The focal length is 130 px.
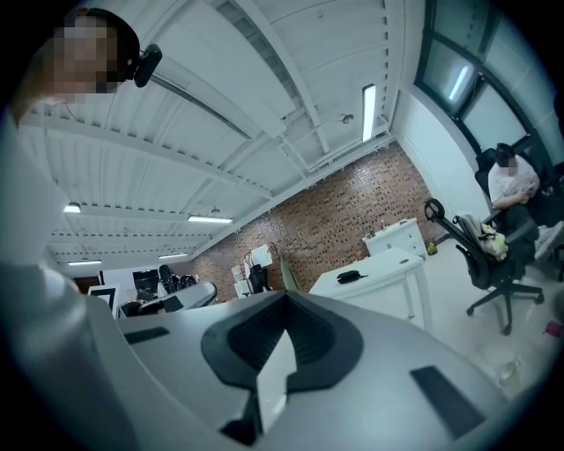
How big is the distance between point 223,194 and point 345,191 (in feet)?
8.78

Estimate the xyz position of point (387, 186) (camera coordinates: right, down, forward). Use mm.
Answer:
(2105, -823, 2269)

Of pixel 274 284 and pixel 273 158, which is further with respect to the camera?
pixel 274 284

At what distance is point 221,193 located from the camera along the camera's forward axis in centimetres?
276.4

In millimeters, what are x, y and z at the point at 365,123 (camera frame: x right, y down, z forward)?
(1267, -1608, 1588)

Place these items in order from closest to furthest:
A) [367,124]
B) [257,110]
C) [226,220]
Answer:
[257,110], [367,124], [226,220]

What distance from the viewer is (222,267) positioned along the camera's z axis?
429.8 cm

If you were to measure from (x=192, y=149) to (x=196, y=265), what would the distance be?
521.3cm

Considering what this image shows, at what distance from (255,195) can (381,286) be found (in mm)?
3292

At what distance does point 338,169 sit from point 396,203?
4.594 feet

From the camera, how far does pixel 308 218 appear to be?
9.871 feet

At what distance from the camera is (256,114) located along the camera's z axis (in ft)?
3.90

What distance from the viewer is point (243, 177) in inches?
101.72

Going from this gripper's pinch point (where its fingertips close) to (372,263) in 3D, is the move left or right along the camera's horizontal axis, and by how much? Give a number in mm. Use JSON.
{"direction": "right", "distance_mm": 710}

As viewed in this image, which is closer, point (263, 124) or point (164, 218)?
point (263, 124)

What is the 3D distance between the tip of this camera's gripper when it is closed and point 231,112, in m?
1.65

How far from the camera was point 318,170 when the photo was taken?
2.84 meters

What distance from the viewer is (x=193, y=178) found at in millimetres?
1997

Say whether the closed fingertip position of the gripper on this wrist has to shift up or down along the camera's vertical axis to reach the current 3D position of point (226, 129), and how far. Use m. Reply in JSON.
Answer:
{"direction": "up", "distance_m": 1.338}

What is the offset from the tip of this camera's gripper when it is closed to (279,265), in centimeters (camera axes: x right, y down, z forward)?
(-9.9, 92.0, 314.1)

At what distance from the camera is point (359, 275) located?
77.4 cm

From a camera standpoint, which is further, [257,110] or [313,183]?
[313,183]

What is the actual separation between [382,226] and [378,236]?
47.7 cm

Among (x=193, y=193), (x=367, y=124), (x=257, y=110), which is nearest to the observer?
(x=257, y=110)

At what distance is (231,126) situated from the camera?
123.8 cm

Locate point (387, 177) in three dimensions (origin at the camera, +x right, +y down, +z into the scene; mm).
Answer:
(2128, -1014, 2263)

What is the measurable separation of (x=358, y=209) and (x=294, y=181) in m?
1.63
